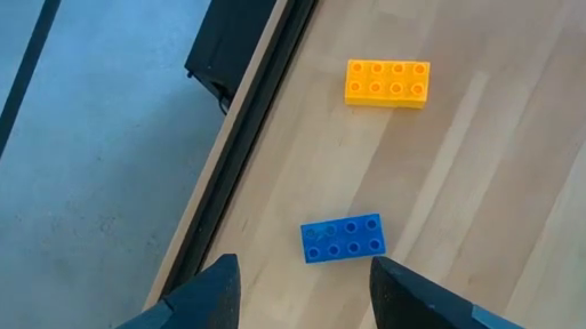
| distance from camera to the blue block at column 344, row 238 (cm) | 29.7 |
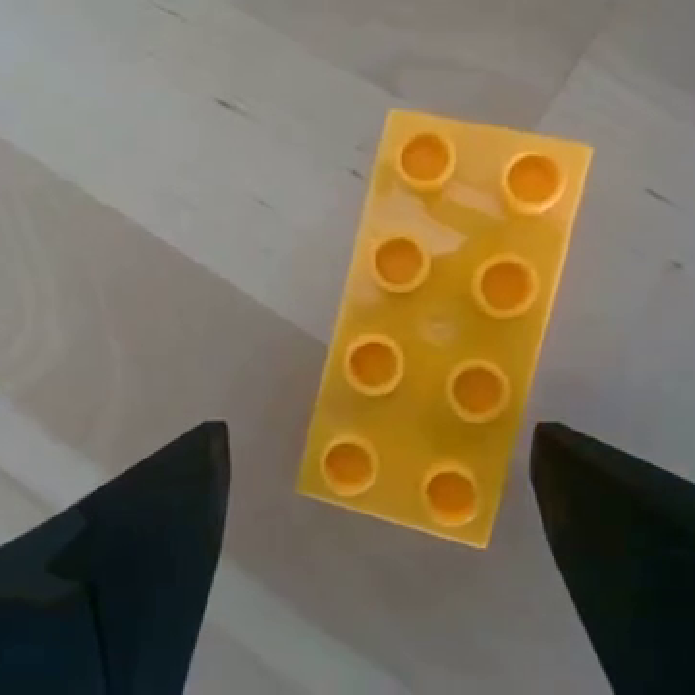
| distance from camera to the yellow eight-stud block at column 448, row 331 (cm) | 9.4 |
